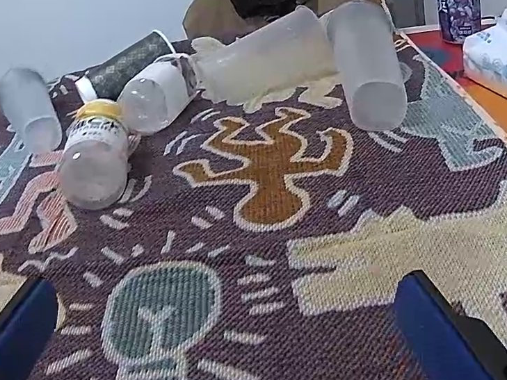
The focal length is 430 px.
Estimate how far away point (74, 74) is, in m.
0.701
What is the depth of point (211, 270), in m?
0.283
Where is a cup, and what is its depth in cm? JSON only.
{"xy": [361, 32], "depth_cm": 43.7}
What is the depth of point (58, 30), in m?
1.899
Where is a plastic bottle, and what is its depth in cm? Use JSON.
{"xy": [94, 160], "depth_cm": 36.2}
